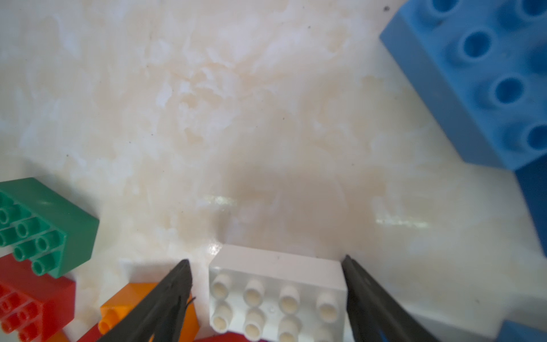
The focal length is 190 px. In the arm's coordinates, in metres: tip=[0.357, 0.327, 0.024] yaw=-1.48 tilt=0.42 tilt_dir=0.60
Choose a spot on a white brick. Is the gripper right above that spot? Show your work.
White brick: at (275, 296)
Where the gripper would land: (268, 274)
Gap right in the image ≈ 0.006 m
Gap up in the image ≈ -0.004 m
Image right, in the arm's axes = (cos(yaw), sin(yaw)) = (cos(-1.48), sin(-1.48)) = (0.091, -0.996)
Image up, in the arm's axes = (-sin(yaw), cos(yaw)) = (0.996, 0.091)
Move = gap right · image right + gap up · image up = 0.006 · (0.091, -0.996) + (-0.004) · (0.996, 0.091) = (-0.003, -0.006) m
Goal = tip + move = (0.357, 0.327) + (-0.003, -0.006) = (0.354, 0.321) m
Distance to move = √((-0.003)² + (-0.006)²) = 0.007 m
Lined up (within 0.02 m)? 0.007 < 0.02, so yes
